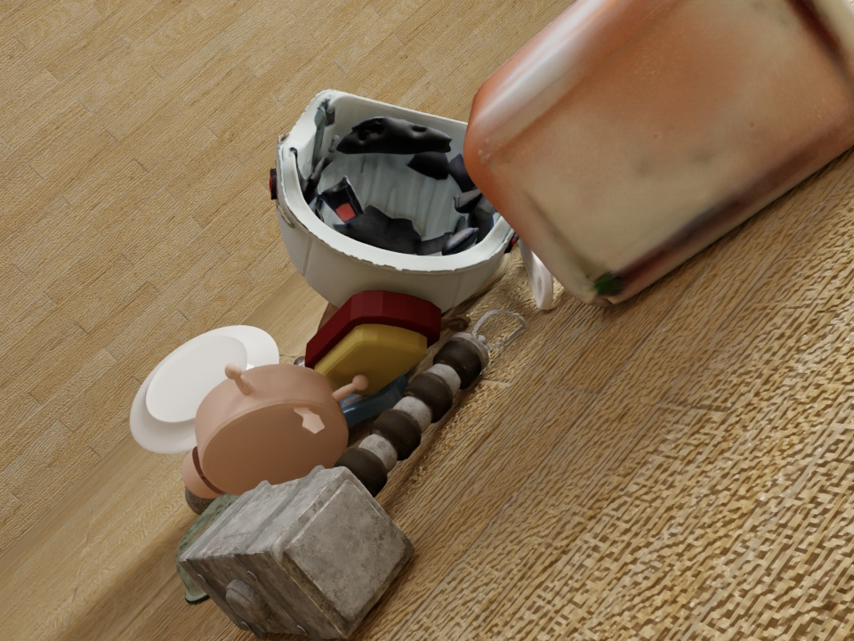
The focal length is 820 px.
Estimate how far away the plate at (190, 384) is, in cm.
93.5
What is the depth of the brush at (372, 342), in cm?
73.9
